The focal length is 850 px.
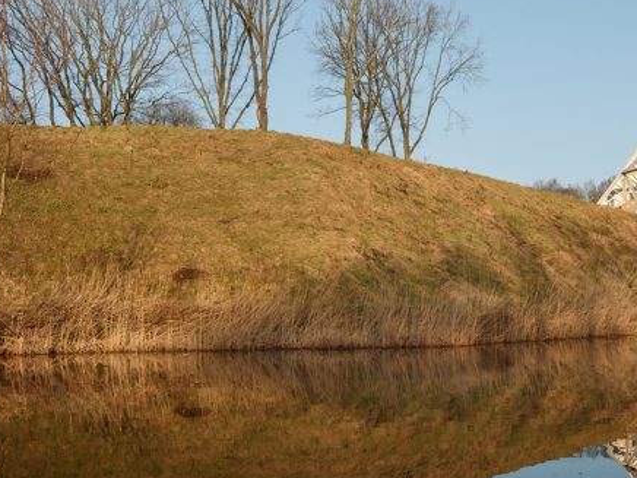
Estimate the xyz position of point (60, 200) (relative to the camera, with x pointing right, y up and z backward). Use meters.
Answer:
(-7.72, 1.15, -24.41)

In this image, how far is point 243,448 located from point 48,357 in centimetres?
963

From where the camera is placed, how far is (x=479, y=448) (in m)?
7.91

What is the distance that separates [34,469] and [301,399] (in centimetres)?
487

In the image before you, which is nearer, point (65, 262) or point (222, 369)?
point (222, 369)

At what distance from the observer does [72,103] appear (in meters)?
39.2

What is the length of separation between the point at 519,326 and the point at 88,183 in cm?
1315

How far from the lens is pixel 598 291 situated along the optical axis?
24338 millimetres

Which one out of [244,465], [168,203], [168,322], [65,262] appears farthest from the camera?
[168,203]

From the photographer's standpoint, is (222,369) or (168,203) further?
(168,203)

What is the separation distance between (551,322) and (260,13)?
19.2 meters

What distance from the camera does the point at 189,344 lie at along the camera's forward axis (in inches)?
691

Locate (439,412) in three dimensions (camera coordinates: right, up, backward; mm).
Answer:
(1285, -1963, -9870)

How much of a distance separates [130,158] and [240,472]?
22.7 m

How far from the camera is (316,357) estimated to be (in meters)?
17.2

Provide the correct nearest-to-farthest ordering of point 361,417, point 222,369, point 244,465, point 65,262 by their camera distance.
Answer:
1. point 244,465
2. point 361,417
3. point 222,369
4. point 65,262

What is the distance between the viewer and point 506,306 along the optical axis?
21.9 metres

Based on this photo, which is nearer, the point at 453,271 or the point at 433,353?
the point at 433,353

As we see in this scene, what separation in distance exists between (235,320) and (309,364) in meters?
2.78

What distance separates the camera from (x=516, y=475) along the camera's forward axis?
22.6 ft

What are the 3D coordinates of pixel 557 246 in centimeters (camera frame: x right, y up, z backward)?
(794, -30, -3133)

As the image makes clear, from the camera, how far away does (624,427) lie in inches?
358

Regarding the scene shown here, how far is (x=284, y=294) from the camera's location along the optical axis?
20.7 metres
